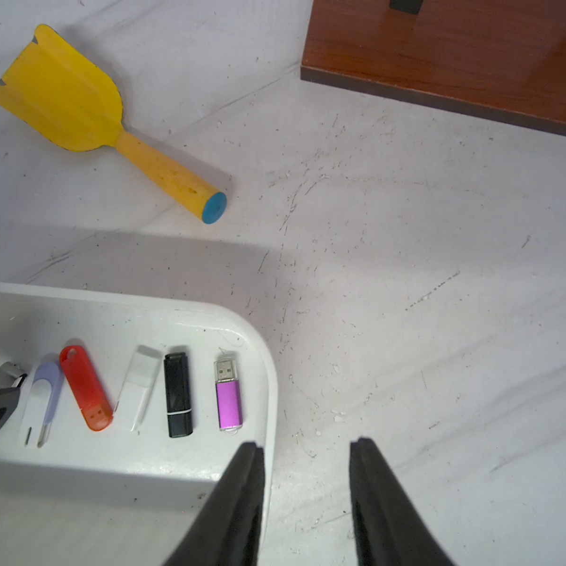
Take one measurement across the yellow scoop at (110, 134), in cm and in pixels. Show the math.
Real size: about 20.5 cm
Opposite edges: (16, 59), (216, 219)
Apparent size = sqrt((216 - 16)^2 + (219 - 59)^2) = 256 px
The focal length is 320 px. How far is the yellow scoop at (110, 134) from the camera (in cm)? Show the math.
Depth = focal length * real size / apparent size = 320 * 20.5 / 256 = 25.6 cm
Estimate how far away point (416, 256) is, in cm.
26.2
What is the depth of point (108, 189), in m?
0.265
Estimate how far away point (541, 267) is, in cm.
26.3
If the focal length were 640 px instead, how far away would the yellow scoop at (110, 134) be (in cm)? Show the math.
Depth = focal length * real size / apparent size = 640 * 20.5 / 256 = 51.2 cm
